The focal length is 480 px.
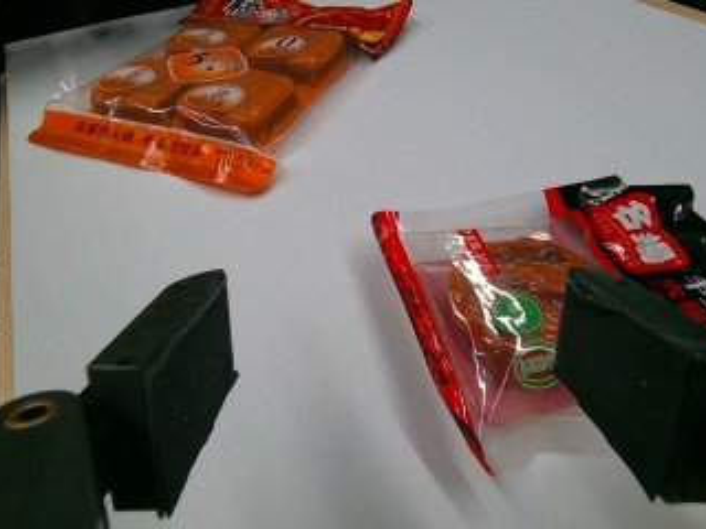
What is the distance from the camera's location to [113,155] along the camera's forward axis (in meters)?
0.288

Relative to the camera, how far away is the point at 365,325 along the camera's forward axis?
0.196m

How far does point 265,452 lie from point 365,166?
165 mm

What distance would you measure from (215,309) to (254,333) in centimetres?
11.1

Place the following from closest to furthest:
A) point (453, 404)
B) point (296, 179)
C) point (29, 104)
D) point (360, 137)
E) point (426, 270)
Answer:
point (453, 404) < point (426, 270) < point (296, 179) < point (360, 137) < point (29, 104)

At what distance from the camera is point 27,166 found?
292mm

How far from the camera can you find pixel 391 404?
171 mm

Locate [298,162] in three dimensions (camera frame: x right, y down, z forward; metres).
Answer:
(-0.031, -0.059, 0.277)

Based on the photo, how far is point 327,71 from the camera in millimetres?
335

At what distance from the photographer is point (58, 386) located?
0.185 metres

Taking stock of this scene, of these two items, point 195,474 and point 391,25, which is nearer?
point 195,474

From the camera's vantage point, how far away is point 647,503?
0.471ft

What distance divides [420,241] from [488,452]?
0.283 ft

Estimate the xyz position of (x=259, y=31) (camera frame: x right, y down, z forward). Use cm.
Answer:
(-7.2, -17.9, 36.8)

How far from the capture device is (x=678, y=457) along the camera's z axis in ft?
0.225

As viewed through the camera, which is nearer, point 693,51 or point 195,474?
point 195,474

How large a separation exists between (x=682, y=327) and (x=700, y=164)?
0.775 feet

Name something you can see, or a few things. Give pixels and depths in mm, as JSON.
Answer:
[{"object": "orange packet", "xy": [197, 93], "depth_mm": 293}]
